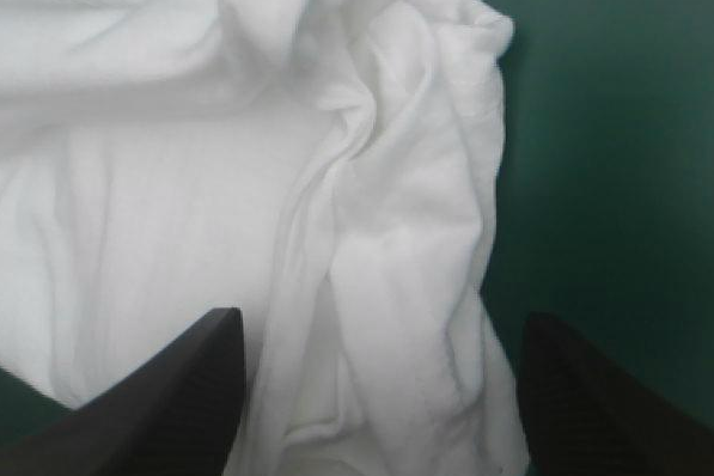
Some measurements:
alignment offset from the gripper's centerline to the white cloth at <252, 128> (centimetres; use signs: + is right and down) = -3.0, -3.9
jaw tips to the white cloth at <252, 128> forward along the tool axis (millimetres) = 33
